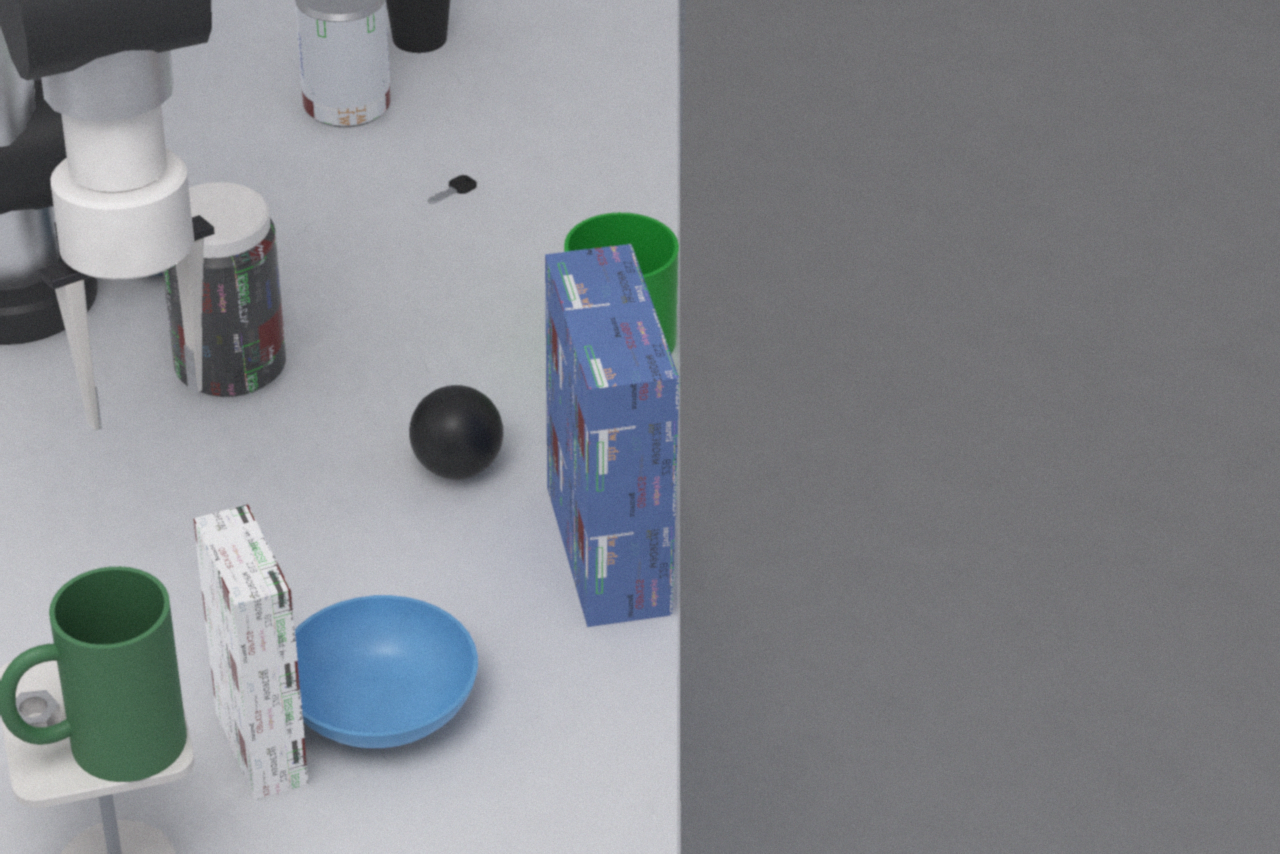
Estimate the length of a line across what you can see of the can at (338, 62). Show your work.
Actual size ≈ 7.3 cm
Opposite edges: (300, 65), (388, 60)
Apparent size = √((388 - 300)² + (65 - 60)²) = 88 px
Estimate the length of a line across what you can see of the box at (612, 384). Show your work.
Actual size ≈ 25.3 cm
Opposite edges: (611, 247), (614, 623)
Apparent size = √((614 - 611)² + (623 - 247)²) = 376 px
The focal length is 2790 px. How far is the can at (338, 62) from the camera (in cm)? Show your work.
Distance from the camera = focal length · actual size / apparent size = 2790 · 7.3 / 88 = 231.4 cm
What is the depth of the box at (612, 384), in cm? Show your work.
Distance from the camera = focal length · actual size / apparent size = 2790 · 25.3 / 376 = 187.7 cm
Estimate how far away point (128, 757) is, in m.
1.572
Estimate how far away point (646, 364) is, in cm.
176.8
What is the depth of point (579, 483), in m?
1.834
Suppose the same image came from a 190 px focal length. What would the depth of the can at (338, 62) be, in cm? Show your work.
Distance from the camera = focal length · actual size / apparent size = 190 · 7.3 / 88 = 15.8 cm
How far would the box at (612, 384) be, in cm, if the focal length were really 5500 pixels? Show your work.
Distance from the camera = focal length · actual size / apparent size = 5500 · 25.3 / 376 = 370.1 cm
